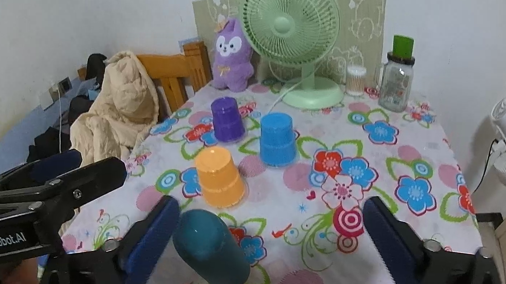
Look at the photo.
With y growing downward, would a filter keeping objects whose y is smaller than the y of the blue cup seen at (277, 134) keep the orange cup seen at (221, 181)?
No
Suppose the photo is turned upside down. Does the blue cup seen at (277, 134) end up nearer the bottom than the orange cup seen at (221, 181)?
Yes
